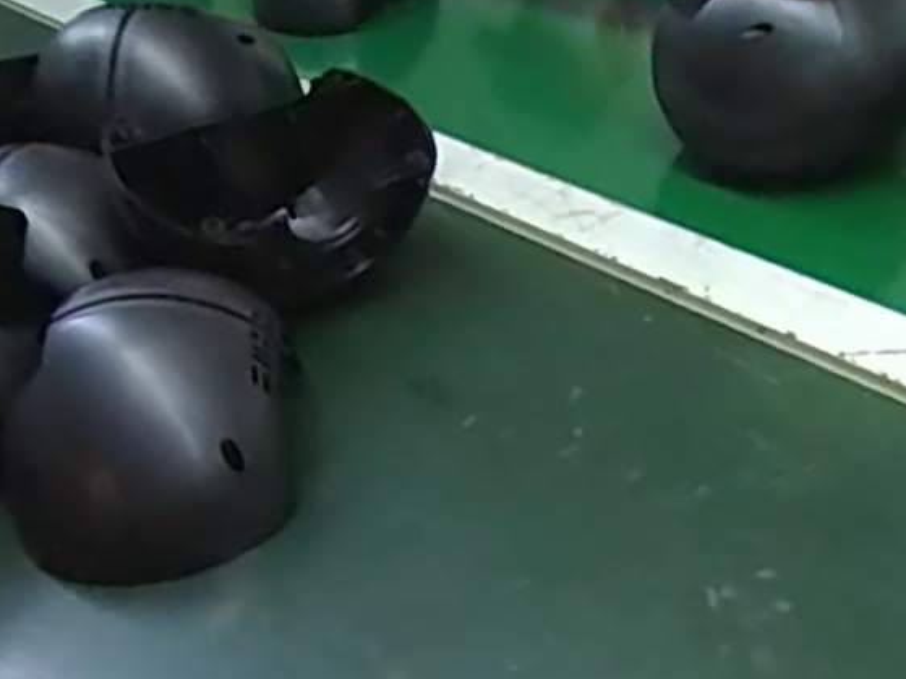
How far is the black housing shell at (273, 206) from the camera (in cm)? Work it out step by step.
Edges: (146, 245), (434, 141)
Actual size ≈ 13.1 cm
Size in the image = √((434 - 146)² + (245 - 141)²) = 306 px
Focal length ≈ 1150 px
Depth = focal length · actual size / size in the image = 1150 · 13.1 / 306 = 49.2 cm
